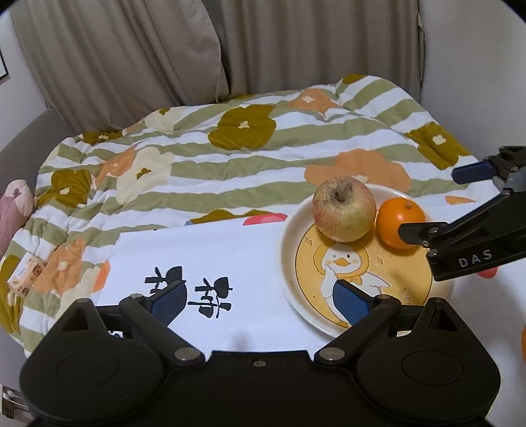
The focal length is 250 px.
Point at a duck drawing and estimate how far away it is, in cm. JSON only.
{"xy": [346, 261], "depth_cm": 25.8}
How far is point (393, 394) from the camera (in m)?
0.04
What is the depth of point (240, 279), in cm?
27.6
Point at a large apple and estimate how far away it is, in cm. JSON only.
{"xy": [344, 205], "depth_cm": 23.6}
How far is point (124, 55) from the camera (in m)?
0.85
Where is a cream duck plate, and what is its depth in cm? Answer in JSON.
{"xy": [311, 261], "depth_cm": 26.7}
